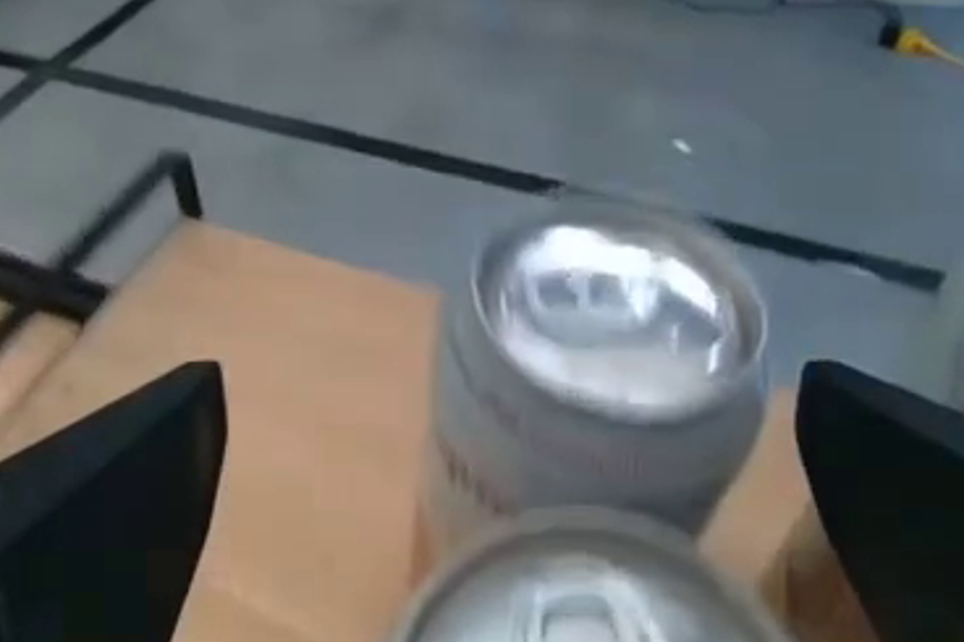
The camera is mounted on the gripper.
How far ahead of your fingertips is the silver can seen at <601, 370>, counting only the way the gripper faces in inches? Answer in a sentence.

Projected onto the approach axis, the distance from the fingertips to the silver can seen at <601, 370> comes to 1.4 inches.

Which way, and how far, should the hand shift sideways to be centered on the silver can seen at <601, 370> in inches? Answer in a sentence.

Compared with the fingertips, the silver can seen at <601, 370> sits off to the side by 0.7 inches right.

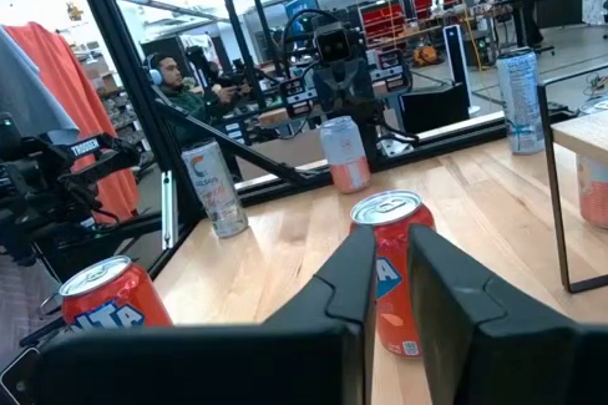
How far ahead of your fingertips is the red can seen at <110, 297>, counting only the way the gripper faces in inches? Answer in a sentence.

Projected onto the approach axis, the distance from the fingertips to the red can seen at <110, 297> comes to 6.4 inches.

Which way, and how far, should the hand shift sideways to be centered on the red can seen at <110, 297> in inches? Answer in a sentence.

Compared with the fingertips, the red can seen at <110, 297> sits off to the side by 7.8 inches left.

